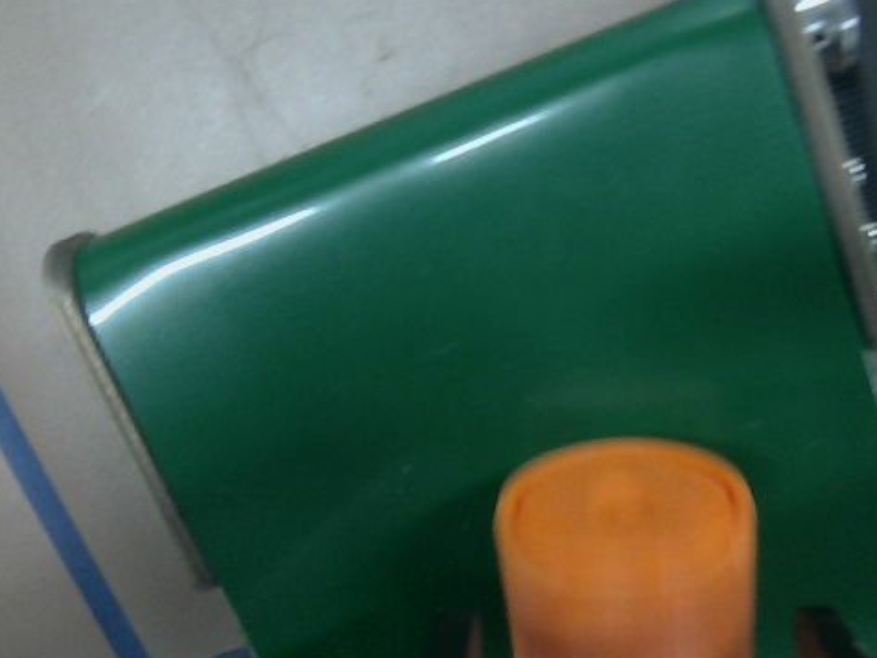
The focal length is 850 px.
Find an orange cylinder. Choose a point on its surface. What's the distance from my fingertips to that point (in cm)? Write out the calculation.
Where the fingertips would meet: pixel (633, 652), depth ≈ 16.0 cm
Orange cylinder: pixel (625, 535), depth ≈ 15.3 cm
Ahead = object depth - fingertip depth = 15.3 - 16.0 = -0.7 cm
Right of the fingertips ≈ -0.2 cm
Down from the fingertips ≈ -2.4 cm
Distance = sqrt(ahead^2 + right^2 + down^2) = sqrt((-0.7)^2 + (-0.2)^2 + (-2.4)^2) = 2.5 cm
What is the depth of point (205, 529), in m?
0.19
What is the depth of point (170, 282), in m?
0.17
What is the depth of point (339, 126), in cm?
23.9
